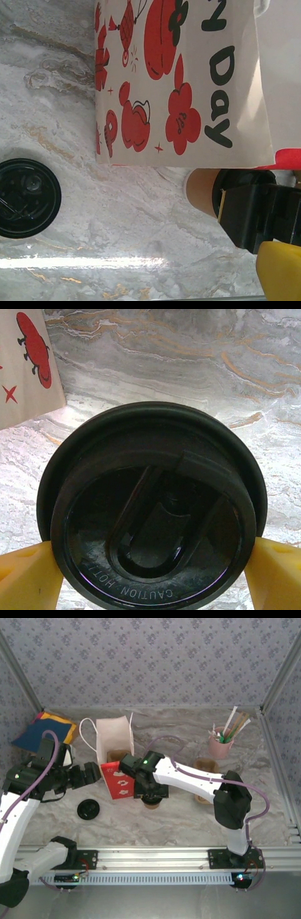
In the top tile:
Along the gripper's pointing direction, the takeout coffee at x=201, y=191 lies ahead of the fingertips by 22.2 cm.
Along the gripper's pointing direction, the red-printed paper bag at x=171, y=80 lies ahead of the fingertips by 9.0 cm.
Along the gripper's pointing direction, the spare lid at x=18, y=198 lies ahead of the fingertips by 18.7 cm.
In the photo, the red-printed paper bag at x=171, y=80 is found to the right of the gripper.
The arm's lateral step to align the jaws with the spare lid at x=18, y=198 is 12.4 cm to the left.
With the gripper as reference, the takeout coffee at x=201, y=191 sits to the right.
